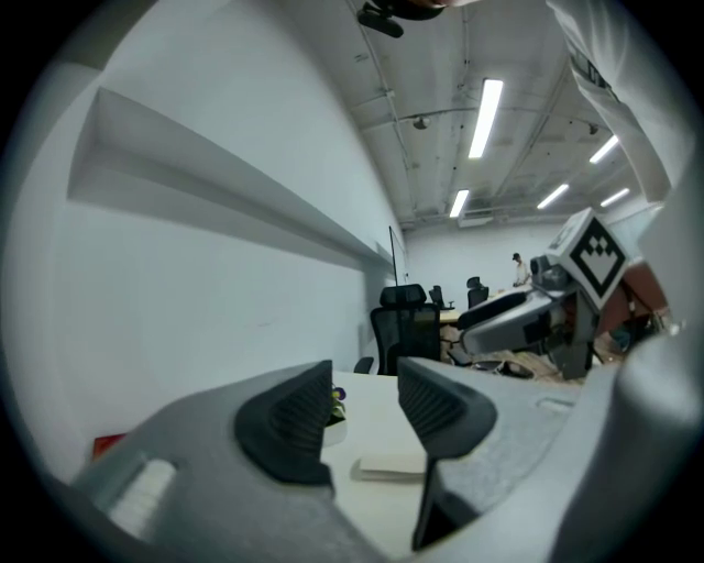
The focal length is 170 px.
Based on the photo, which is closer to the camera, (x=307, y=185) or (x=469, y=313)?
(x=469, y=313)

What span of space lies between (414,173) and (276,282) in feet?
9.745

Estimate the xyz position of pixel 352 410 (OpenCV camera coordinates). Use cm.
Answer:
(-1.2, 39.9, 43.0)

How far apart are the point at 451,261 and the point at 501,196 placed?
2104mm

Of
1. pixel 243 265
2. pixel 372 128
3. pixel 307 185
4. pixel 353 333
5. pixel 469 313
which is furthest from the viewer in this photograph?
pixel 372 128

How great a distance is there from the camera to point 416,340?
3.602 ft

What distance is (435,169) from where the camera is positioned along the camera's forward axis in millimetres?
2402

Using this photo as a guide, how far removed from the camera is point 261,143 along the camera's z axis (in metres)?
0.356

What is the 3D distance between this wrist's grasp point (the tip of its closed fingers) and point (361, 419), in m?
0.439

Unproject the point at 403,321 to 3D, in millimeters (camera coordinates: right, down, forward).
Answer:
(340, 302, 1163)

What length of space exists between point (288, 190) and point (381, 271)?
1709mm

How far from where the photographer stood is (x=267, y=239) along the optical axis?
22.31 inches

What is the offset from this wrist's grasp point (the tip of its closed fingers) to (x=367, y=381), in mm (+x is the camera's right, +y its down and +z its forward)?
(38, 355, 499)

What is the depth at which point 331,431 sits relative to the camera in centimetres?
30.3

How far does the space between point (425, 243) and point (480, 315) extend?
4.582 metres

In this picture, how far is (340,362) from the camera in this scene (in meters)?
0.934

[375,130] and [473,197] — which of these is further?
[473,197]

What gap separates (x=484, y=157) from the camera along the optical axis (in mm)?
2004

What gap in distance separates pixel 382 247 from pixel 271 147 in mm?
1365

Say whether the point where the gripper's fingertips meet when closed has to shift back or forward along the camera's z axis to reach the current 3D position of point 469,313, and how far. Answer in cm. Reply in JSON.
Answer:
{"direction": "forward", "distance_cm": 9.1}

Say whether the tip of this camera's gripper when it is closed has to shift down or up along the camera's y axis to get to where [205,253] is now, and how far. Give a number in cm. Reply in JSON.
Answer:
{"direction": "up", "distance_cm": 12.6}

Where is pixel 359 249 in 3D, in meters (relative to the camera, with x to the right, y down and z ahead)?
(0.021, -0.239, 1.249)

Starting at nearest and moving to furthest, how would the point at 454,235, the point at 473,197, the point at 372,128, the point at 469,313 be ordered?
the point at 469,313 < the point at 372,128 < the point at 473,197 < the point at 454,235

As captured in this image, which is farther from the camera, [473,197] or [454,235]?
[454,235]

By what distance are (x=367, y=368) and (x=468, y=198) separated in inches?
169.71

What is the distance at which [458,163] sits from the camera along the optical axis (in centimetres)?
221.8

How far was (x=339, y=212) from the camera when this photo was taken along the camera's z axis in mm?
801
